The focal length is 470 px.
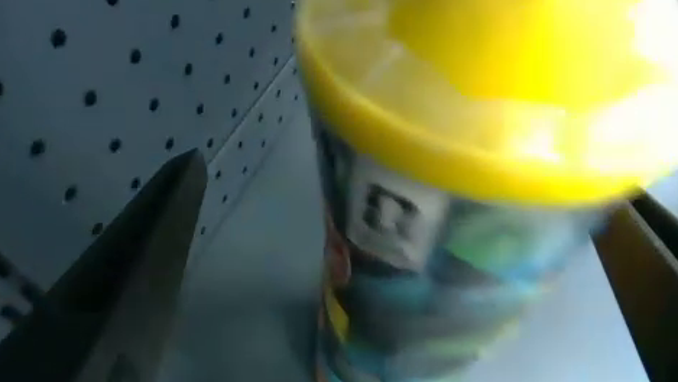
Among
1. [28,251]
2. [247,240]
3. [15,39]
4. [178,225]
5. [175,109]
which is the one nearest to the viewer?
[178,225]

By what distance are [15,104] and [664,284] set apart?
176 mm

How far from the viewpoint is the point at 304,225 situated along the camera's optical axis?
0.992ft

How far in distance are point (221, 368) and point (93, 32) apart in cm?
17.0

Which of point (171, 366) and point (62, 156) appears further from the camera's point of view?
point (171, 366)

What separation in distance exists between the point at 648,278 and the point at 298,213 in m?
0.234

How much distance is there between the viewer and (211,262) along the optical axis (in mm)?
285

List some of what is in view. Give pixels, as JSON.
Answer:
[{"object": "can", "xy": [473, 96]}]

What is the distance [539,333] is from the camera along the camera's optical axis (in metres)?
0.259

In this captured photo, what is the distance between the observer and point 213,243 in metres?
0.293

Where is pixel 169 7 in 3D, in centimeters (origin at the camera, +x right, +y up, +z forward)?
(-7.0, 7.6, 20.0)

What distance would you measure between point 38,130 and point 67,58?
2.6 cm

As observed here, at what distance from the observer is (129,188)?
211mm

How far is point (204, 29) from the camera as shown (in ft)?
0.744

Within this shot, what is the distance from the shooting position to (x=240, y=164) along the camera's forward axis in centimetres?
30.5

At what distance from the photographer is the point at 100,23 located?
0.553 feet

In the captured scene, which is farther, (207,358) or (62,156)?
(207,358)

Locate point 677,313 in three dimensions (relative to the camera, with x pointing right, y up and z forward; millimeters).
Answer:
(61, -22, 83)
